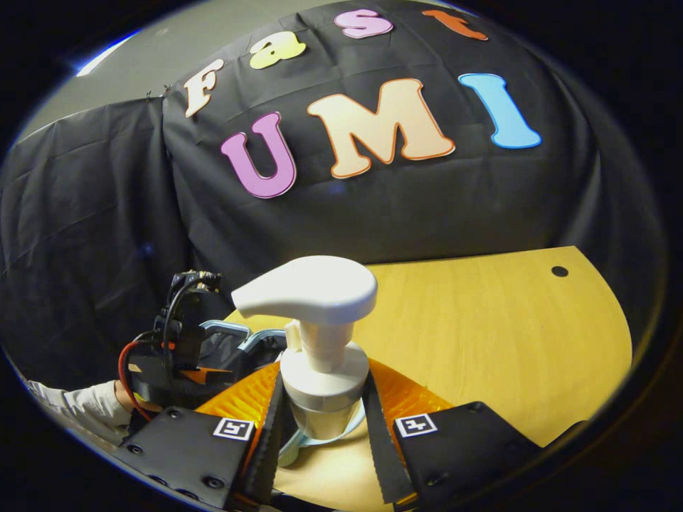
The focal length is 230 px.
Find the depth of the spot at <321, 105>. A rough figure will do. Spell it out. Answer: Fifty-seven centimetres.
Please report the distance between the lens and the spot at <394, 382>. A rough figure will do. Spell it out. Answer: Ten centimetres.
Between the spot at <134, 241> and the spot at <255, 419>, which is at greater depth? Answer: The spot at <134, 241>.
